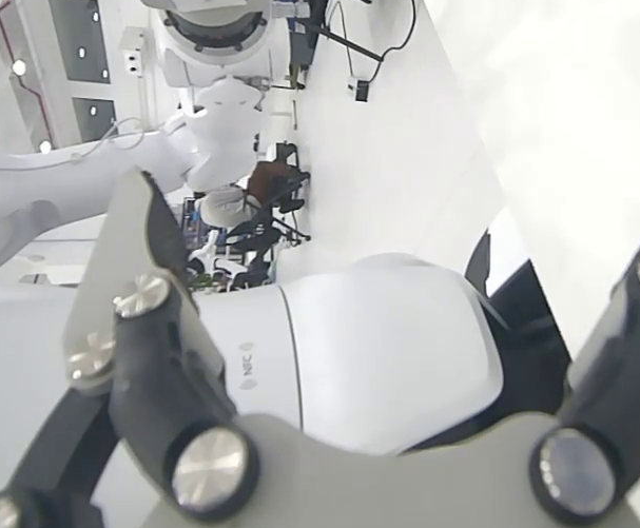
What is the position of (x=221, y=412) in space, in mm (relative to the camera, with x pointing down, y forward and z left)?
(20, 85, 13)

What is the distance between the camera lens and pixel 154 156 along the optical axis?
61.8 cm

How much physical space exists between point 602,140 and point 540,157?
0.053 metres

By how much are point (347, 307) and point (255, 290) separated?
0.107m

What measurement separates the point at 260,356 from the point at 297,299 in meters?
0.061

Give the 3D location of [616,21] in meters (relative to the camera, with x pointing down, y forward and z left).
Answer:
(-0.113, 0.181, -0.140)

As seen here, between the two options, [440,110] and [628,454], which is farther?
[440,110]

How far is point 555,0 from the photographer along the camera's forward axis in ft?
0.725

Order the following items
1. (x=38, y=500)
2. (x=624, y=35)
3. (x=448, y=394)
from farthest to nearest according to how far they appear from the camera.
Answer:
1. (x=448, y=394)
2. (x=624, y=35)
3. (x=38, y=500)

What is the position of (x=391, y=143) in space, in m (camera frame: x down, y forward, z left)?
(-0.559, 2.130, -0.331)

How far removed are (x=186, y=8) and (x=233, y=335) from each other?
11.44 inches

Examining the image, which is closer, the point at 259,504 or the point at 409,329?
the point at 259,504

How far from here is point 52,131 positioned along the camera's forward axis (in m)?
5.056

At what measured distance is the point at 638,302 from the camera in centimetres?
6.9

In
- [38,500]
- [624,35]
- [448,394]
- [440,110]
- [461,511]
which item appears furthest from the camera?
[440,110]

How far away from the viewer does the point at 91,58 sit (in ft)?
15.455

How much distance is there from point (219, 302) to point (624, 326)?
46.0 cm

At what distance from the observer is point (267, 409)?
1.452 ft

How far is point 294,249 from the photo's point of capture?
4155 mm

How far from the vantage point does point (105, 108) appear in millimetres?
4941

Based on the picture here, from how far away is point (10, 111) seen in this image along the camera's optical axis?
4870 millimetres

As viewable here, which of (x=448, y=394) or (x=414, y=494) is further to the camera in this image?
(x=448, y=394)
